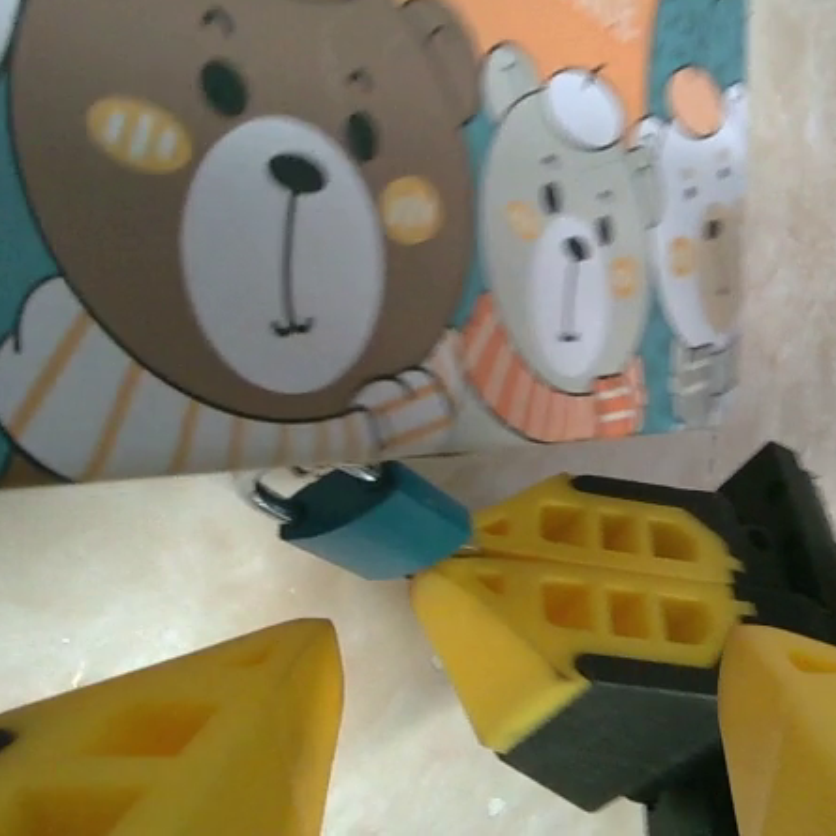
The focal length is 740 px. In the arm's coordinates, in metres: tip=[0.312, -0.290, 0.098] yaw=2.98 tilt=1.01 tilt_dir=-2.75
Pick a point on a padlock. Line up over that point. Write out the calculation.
Padlock: at (376, 521)
Spot straight below the gripper: (197, 569)
Offset right in the image ≈ 0.007 m
Offset up in the image ≈ 0.013 m
Image right, in the arm's axes = (cos(yaw), sin(yaw)) = (cos(2.98), sin(2.98)) = (-0.987, 0.161)
Image up, in the arm's axes = (-sin(yaw), cos(yaw)) = (-0.161, -0.987)
Move = offset right · image right + offset up · image up = 0.007 · (-0.987, 0.161) + 0.013 · (-0.161, -0.987) = (-0.009, -0.012) m
New position = tip + move = (0.312, -0.290) + (-0.009, -0.012) = (0.303, -0.302) m
Length of the move = √((-0.009)² + (-0.012)²) = 0.015 m
Lined up to begin with (within 0.02 m)? 0.015 < 0.02, so yes
